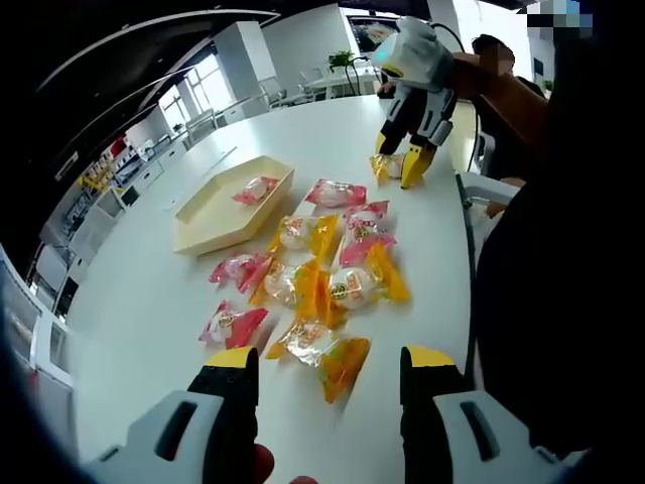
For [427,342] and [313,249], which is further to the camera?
[313,249]

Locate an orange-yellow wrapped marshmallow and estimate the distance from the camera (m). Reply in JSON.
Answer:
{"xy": [343, 365], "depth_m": 0.119}

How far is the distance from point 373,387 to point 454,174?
0.269m

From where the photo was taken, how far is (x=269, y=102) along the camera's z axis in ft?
8.688

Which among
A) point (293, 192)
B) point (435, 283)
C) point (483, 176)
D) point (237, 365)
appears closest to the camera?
point (237, 365)

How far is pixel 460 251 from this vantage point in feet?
0.554

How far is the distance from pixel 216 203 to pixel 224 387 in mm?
325

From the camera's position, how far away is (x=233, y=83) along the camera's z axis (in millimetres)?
2626

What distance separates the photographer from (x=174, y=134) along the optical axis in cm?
314.2

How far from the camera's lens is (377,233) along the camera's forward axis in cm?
18.2

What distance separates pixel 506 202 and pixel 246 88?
4.012 m

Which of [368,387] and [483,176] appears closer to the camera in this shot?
[368,387]

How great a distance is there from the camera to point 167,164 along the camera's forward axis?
67.56 inches

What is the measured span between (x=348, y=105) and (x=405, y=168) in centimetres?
53.8

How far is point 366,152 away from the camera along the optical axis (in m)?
0.326

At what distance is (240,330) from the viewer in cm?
14.3

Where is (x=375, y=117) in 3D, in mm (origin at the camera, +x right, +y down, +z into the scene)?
(115, -318, 454)

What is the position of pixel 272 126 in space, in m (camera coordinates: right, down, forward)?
(-0.189, -0.396, 0.615)
